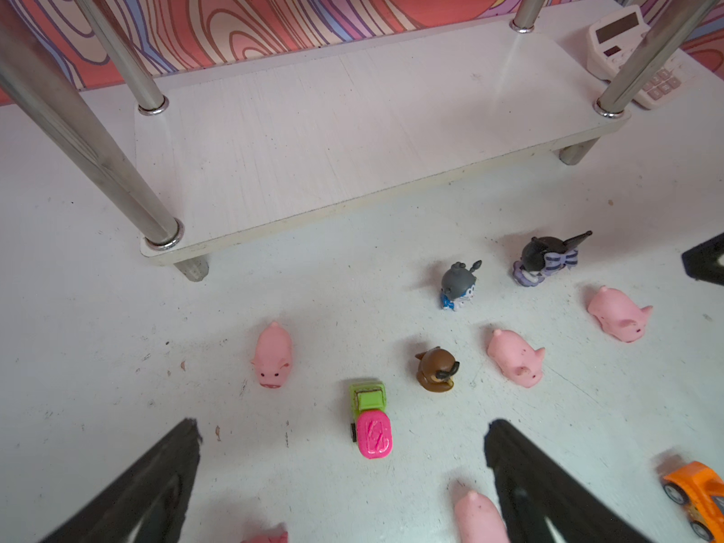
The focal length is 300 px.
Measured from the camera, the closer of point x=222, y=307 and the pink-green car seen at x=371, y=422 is the pink-green car seen at x=371, y=422.
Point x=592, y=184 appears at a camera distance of 38.4 cm.
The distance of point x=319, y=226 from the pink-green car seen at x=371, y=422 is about 19.1 cm.
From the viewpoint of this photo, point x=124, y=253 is 30.0 cm away.
